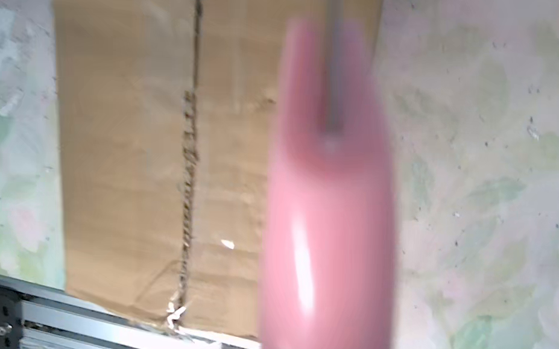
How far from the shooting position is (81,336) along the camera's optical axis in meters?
0.422

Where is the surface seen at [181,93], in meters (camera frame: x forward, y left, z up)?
(0.165, 0.038, 0.029)

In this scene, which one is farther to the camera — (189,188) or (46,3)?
(46,3)

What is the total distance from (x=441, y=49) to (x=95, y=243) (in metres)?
0.261

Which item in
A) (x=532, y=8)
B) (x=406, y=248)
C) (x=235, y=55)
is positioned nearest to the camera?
(x=235, y=55)

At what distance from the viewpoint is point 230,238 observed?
0.567ft

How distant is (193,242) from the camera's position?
17.5cm

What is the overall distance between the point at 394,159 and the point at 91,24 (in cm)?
22.8

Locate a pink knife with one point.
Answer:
(324, 264)

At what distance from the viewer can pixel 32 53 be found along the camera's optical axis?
14.30 inches

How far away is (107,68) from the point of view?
17.2 cm

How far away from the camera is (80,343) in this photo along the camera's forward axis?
1.379 ft

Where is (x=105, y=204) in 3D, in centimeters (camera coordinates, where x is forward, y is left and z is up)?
(18.3, 7.6, -1.3)

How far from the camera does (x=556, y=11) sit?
285 mm

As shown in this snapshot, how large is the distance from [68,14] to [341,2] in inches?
4.34

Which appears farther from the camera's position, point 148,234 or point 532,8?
point 532,8

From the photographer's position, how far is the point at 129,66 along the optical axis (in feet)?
0.555

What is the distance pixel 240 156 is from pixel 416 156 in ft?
0.653
